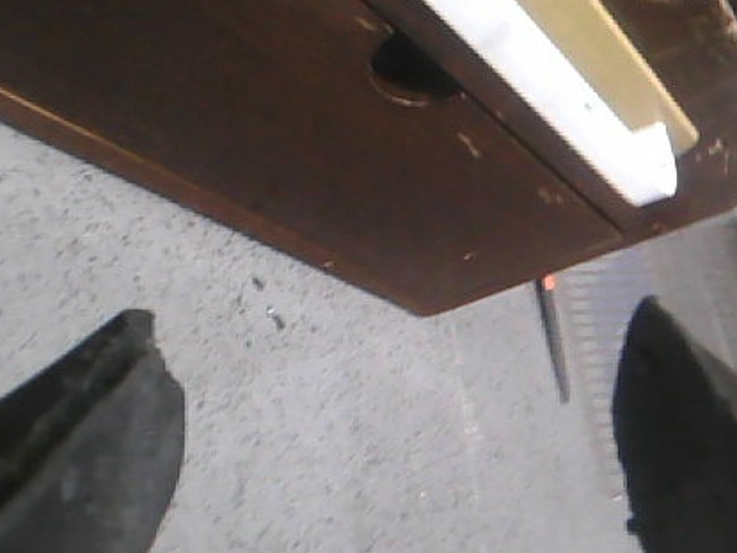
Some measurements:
<question>What is the true 3D distance from point column 258, row 27 to point column 316, row 137? No need to be exact. Answer in a sentence.</question>
<answer>A straight line from point column 258, row 27 to point column 316, row 137 would be 2 inches long.</answer>
<question>camera to point column 316, row 137 distance pls
No need to be exact. Answer in a sentence.</question>
<answer>Point column 316, row 137 appears at a camera distance of 11 inches.</answer>
<question>Quick one: depth of point column 370, row 479? No need to be exact. Answer in a sentence.</question>
<answer>The distance from the camera to point column 370, row 479 is 14 inches.</answer>
<question>Say the depth of point column 98, row 18. No need to be exact. Answer in a sentence.</question>
<answer>Measured from the camera, point column 98, row 18 is 9 inches away.</answer>
<question>Give the depth of point column 258, row 27 relative to the camera. No need to be exact. Answer in a sentence.</question>
<answer>Point column 258, row 27 is at a depth of 9 inches.</answer>
<question>Depth of point column 292, row 537 from the viewer? No need to be exact. Answer in a sentence.</question>
<answer>From the lens, point column 292, row 537 is about 13 inches away.</answer>
<question>For my depth test, please say which of point column 109, row 440 and point column 329, row 178 is the farther object. Answer in a sentence.</question>
<answer>Comparing point column 109, row 440 with point column 329, row 178, the object at greater depth is point column 329, row 178.</answer>
